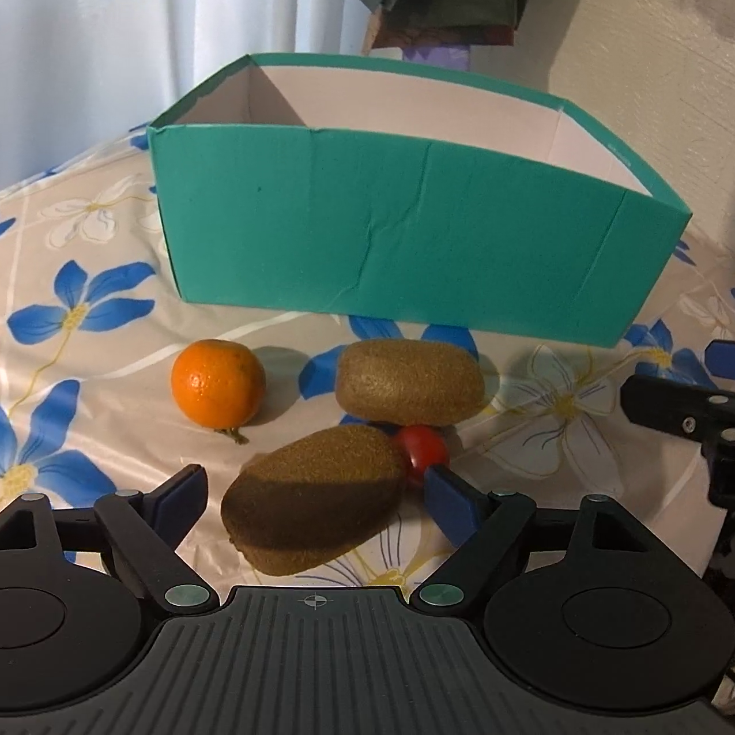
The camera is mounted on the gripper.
If a visual-servo error is the small red tomato near <422, 447>'s pixel position minus the orange near <219, 382>'s, does the x part of that error point right or left?
=> right
If the arm must stay on the far side of the small red tomato near <422, 447> from the orange near <219, 382>, which side of the small red tomato near <422, 447> should it be on, right or left?
=> right
